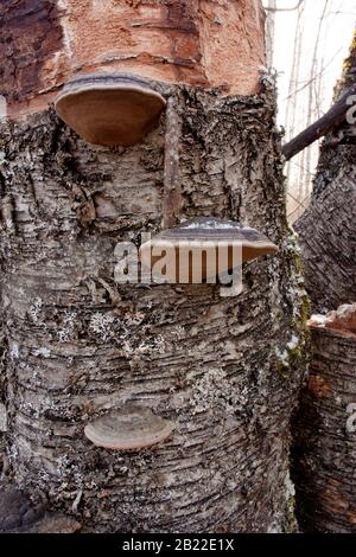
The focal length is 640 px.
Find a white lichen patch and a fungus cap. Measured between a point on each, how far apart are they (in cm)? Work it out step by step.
White lichen patch: at (217, 394), depth ≈ 86.3 cm
Fungus cap: at (204, 249), depth ≈ 67.7 cm
Difference across the image ≈ 18.7 cm
Depth difference = 86.3 − 67.7 = 18.6 cm
Total distance = √(difference across the image² + depth difference²) = √(18.7² + 18.6²) = 26.4 cm
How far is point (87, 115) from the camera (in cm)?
72.5
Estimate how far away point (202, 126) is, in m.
0.823
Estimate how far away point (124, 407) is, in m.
0.832
